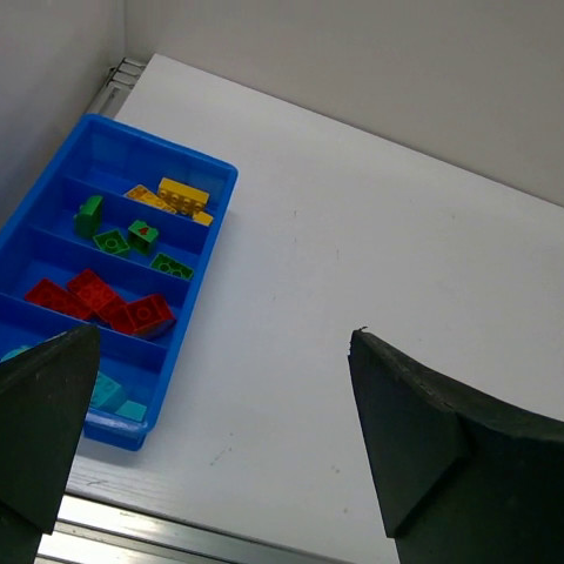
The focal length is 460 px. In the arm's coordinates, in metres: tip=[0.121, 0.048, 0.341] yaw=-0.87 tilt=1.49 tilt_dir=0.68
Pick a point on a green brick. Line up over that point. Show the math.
Green brick: pixel (163, 263)
Going straight down, the gripper lands at: (132, 508)
Error right in the image ~ -0.002 m
Error up in the image ~ 0.253 m
Image right, in the arm's axes = (cos(yaw), sin(yaw)) = (cos(-0.87), sin(-0.87)) = (0.645, -0.764)
Image up, in the arm's axes = (-sin(yaw), cos(yaw)) = (0.764, 0.645)
Move = error right * image right + error up * image up = -0.002 * (0.645, -0.764) + 0.253 * (0.764, 0.645) = (0.192, 0.165) m
Goal = tip + move = (0.121, 0.048) + (0.192, 0.165) = (0.313, 0.213) m
Distance to move = sqrt(0.192**2 + 0.165**2) = 0.253 m
Lined up before the move (within 0.02 m)? 0.253 >= 0.02, so no
